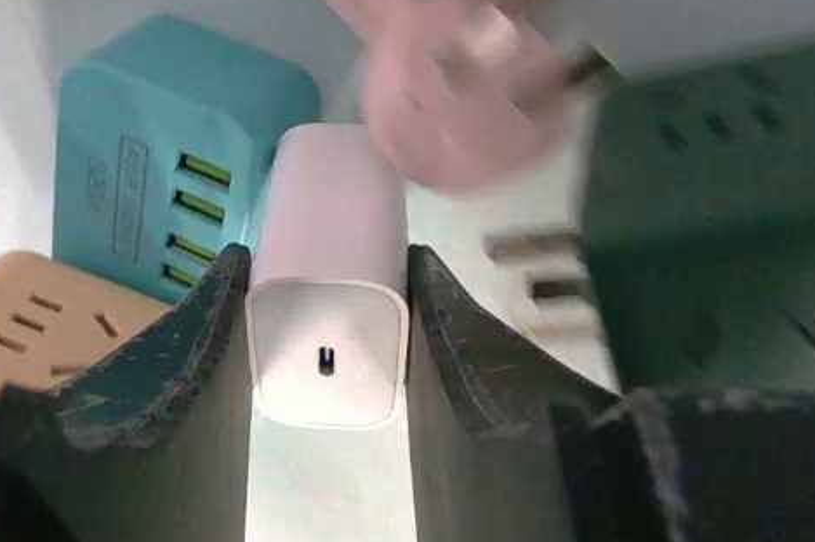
In the real world, how wide is the white plug at <324, 301>? Measure in cm.
Answer: Roughly 2.4 cm
how far is it the white plug at <324, 301> to the teal plastic power strip at <181, 101>
Measure in cm.
Answer: Roughly 5.5 cm
Is it the teal plastic power strip at <181, 101> or the pink round socket at <457, 136> that's farther from the camera?
Answer: The teal plastic power strip
What is the maximum extent of the white plug at <324, 301>? Measure in cm.
Answer: Roughly 5.6 cm
Camera-to-white plug at <324, 301> range? Measure in cm.
Answer: Roughly 11.9 cm
